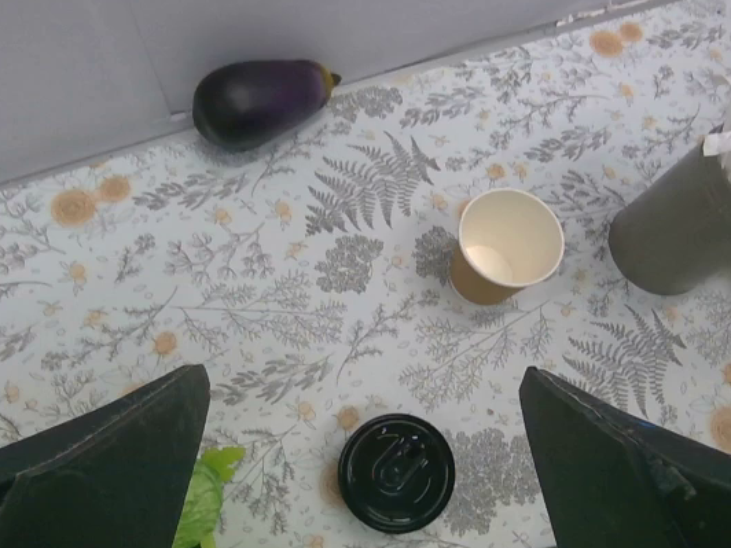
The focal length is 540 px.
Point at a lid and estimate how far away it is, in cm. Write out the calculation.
Position in the image: (397, 460)
Opposite edges: (355, 515), (439, 431)
Apparent size = √((439 - 355)² + (515 - 431)²) = 119 px
Real size ≈ 9.0 cm
Distance = focal length · real size / apparent size = 540 · 9.0 / 119 = 40.8 cm
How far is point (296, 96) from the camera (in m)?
0.51
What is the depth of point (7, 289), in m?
0.47
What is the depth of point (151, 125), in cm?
53.0
